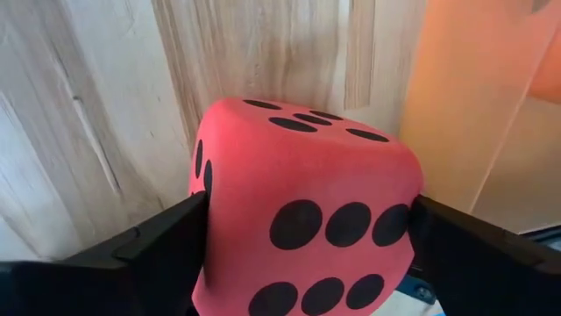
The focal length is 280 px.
The distance between the camera and the magenta die near (301, 211) comes out to 80 millimeters.
The lateral offset of the magenta die near (301, 211) from the gripper fingertips is 5 millimeters to the left.
